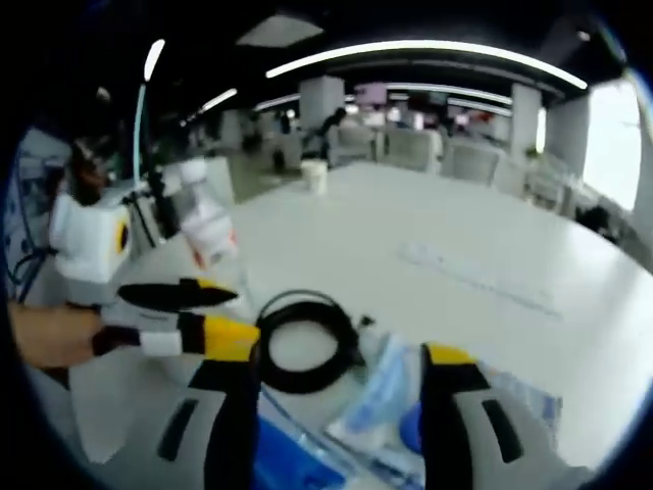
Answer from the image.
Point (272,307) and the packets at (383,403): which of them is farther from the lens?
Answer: point (272,307)
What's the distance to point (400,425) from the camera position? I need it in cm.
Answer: 12.0 cm
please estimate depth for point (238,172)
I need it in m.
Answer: 3.933 m
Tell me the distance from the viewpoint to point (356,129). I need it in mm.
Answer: 2429 mm
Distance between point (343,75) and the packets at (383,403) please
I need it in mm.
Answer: 5909 mm
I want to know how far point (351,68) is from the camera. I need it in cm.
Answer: 386.7 cm
